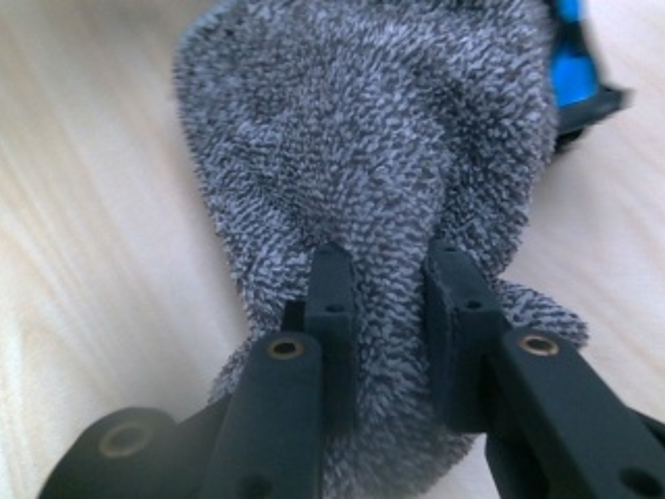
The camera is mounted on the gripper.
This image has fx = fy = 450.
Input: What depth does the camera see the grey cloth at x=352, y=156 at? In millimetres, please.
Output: 92 millimetres
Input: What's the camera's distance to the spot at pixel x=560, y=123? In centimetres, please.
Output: 13.4 centimetres
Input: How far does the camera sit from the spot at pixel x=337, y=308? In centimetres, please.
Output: 7.1 centimetres
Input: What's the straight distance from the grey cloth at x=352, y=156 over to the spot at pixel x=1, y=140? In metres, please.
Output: 0.158 metres
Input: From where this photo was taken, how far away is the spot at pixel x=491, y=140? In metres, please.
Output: 0.093 metres
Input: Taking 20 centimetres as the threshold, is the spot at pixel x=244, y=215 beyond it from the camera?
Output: No
